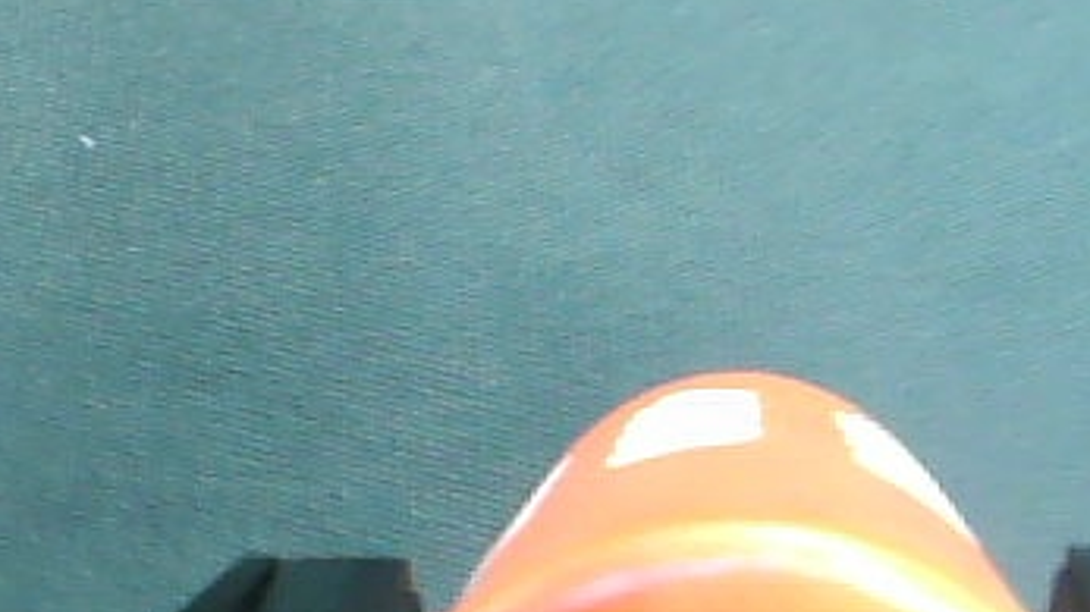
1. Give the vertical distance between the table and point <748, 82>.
Its height is 0.0cm.
